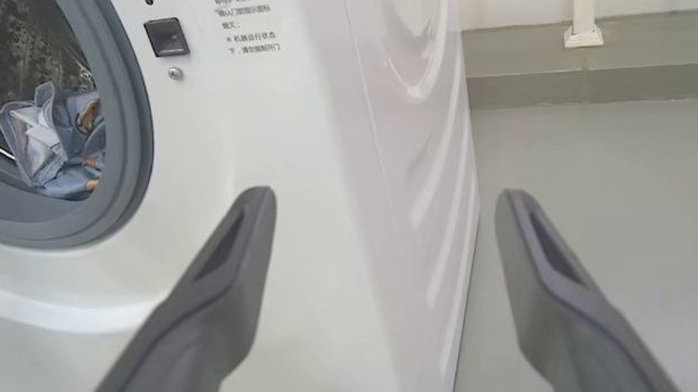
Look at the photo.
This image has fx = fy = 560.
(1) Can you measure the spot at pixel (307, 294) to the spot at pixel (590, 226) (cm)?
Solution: 54.9 cm
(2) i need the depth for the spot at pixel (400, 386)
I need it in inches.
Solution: 16.8 in
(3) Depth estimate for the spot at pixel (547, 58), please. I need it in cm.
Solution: 109.8 cm
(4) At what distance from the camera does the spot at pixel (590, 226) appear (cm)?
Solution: 78.9 cm
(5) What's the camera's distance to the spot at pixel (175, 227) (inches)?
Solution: 16.4 in
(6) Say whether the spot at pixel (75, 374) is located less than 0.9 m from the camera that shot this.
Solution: yes
